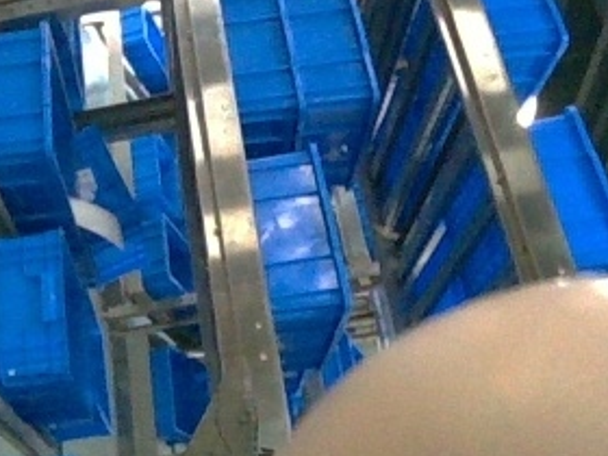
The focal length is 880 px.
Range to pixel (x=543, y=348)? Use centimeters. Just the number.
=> 8
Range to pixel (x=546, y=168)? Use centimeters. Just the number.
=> 172
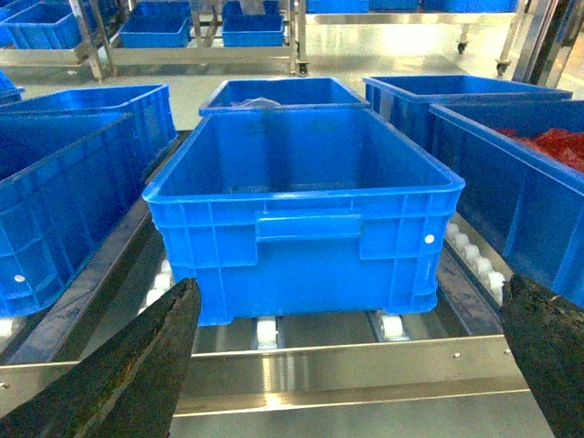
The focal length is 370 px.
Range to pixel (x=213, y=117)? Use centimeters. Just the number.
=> 73
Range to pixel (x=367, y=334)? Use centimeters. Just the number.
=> 44
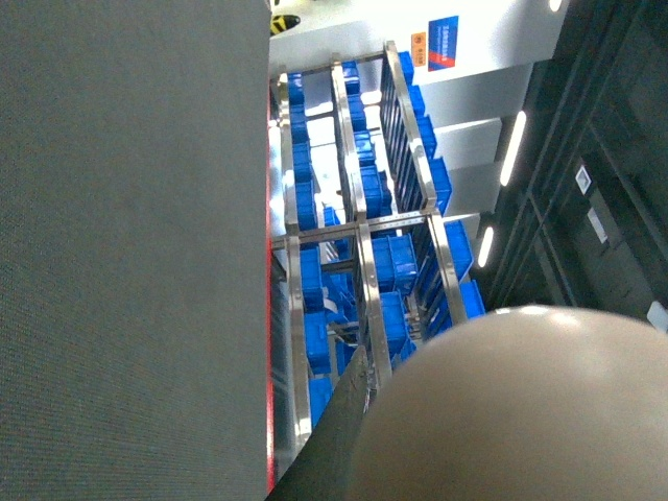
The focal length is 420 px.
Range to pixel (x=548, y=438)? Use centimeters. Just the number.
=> 7
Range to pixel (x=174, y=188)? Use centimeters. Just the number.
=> 41
